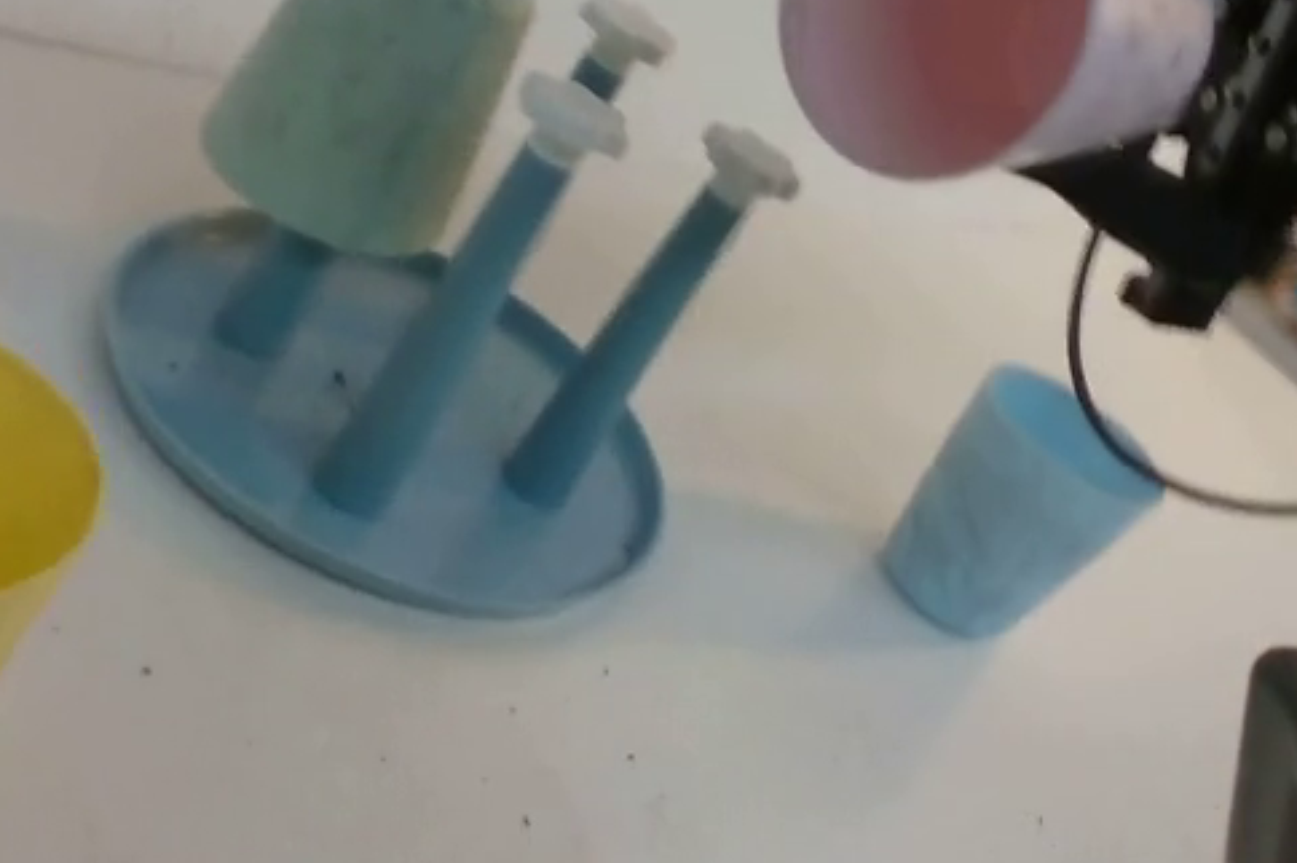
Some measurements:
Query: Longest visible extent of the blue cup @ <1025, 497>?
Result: A ruler laid along the blue cup @ <1025, 497> would read about 0.099 m.
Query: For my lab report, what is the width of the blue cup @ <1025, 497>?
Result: Side to side, the width of the blue cup @ <1025, 497> is about 0.069 m.
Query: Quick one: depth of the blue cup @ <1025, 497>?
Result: The blue cup @ <1025, 497> is at a depth of 0.583 m.
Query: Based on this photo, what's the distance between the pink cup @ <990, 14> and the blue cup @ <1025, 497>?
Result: A string stretched from the pink cup @ <990, 14> to the blue cup @ <1025, 497> would measure 0.288 m.
